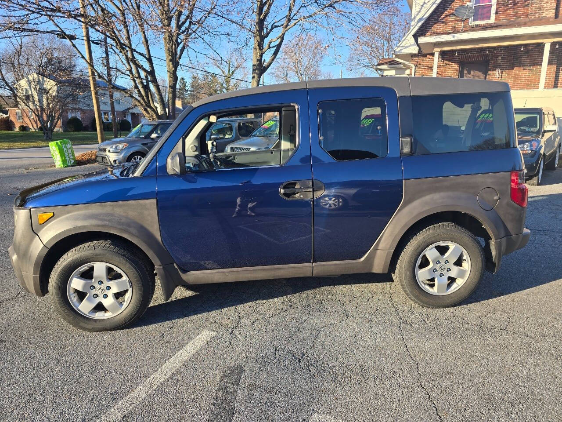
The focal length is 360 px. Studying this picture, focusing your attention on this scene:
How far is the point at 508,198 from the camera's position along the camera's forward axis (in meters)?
3.20

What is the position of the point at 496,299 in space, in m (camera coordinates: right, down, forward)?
(2.05, 0.84, 3.46)

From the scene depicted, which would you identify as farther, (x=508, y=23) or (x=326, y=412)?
(x=508, y=23)

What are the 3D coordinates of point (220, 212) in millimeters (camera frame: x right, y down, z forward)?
(-497, 13, 2973)

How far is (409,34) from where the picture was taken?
16547mm

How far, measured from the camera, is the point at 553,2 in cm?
1480

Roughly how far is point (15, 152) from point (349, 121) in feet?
78.1

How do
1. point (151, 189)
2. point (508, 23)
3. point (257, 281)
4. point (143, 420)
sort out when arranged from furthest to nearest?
point (508, 23) > point (257, 281) > point (151, 189) > point (143, 420)

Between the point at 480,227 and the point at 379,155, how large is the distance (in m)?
1.20

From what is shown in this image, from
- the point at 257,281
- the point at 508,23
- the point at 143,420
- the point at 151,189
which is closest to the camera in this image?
the point at 143,420

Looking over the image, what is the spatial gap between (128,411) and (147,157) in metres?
1.88

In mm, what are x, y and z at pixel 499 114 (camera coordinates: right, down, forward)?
(1970, -871, 3271)

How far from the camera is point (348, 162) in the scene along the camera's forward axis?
10.0 ft

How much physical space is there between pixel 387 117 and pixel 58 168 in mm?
13621

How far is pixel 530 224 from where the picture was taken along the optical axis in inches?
223

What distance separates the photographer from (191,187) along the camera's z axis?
2932 millimetres

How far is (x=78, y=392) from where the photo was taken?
2.38m

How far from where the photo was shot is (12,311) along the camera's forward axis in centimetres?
338

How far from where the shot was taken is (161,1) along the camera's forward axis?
11906mm

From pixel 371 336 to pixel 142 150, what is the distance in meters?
11.2

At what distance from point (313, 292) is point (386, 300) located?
71 cm

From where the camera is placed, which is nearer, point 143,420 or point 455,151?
point 143,420

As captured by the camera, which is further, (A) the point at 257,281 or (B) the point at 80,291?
(A) the point at 257,281
